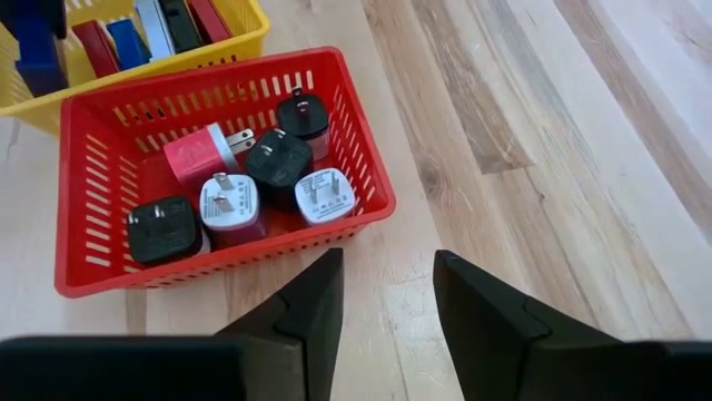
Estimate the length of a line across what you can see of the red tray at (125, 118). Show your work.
Actual span ≈ 15.3 cm
Edge pixels: (59, 201), (373, 138)
Span in the image = sqrt((373 - 59)^2 + (201 - 138)^2) = 320 px
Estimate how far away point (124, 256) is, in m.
0.192
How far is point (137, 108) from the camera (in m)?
0.208
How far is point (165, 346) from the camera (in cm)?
3.5
